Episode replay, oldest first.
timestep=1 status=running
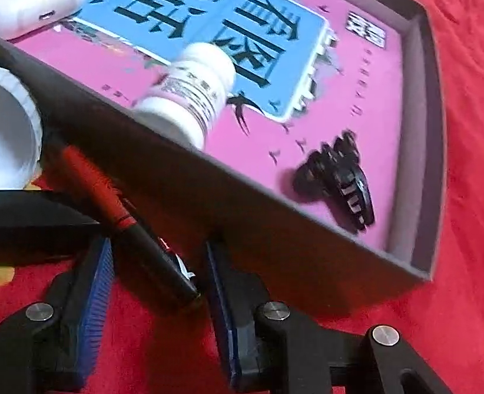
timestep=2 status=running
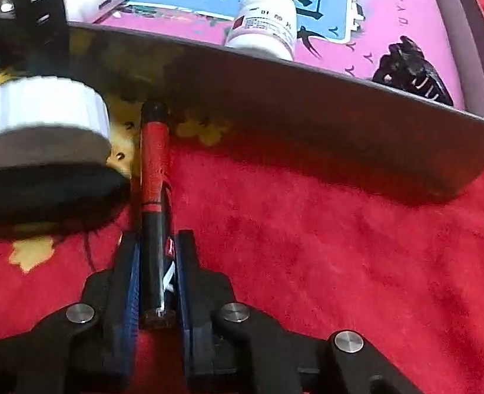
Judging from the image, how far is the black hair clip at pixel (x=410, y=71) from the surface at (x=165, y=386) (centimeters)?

14.1 centimeters

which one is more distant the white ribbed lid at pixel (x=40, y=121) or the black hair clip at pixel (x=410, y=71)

the black hair clip

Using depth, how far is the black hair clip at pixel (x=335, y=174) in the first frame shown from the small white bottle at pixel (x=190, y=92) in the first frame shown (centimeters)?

6.0 centimeters

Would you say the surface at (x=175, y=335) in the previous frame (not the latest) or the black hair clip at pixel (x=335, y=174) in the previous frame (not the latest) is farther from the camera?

the black hair clip at pixel (x=335, y=174) in the previous frame (not the latest)

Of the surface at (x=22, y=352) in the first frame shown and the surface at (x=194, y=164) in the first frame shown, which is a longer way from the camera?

the surface at (x=194, y=164) in the first frame shown

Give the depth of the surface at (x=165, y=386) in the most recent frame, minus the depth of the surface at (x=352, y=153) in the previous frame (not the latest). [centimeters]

-4.4 centimeters

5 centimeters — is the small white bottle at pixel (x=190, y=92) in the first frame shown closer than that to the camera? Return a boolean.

false

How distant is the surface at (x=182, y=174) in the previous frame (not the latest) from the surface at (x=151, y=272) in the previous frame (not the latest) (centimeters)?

3.1 centimeters

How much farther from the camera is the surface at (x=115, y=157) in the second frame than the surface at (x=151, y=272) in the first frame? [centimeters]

2.5 centimeters

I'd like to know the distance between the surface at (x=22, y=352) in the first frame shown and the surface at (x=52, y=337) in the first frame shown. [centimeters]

1.0 centimeters

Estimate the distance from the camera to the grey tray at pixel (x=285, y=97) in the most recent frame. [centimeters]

11.7 centimeters

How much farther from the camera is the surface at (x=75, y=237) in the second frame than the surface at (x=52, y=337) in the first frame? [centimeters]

4.5 centimeters

